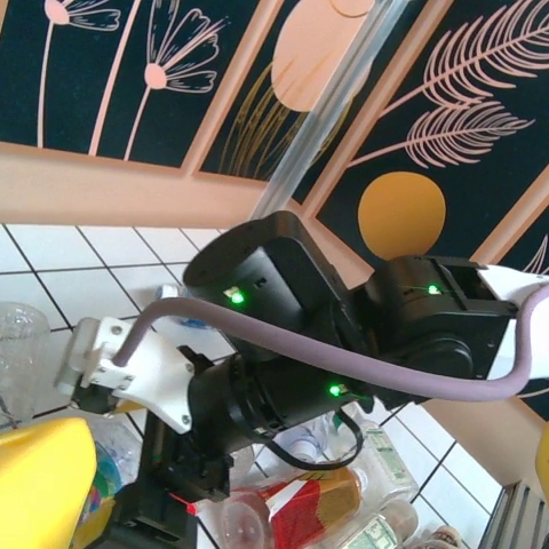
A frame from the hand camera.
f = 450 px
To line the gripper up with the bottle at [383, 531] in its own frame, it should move 7.2 centimeters right and 35.7 centimeters down.
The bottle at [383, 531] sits 42.7 centimeters from the gripper's fingertips.
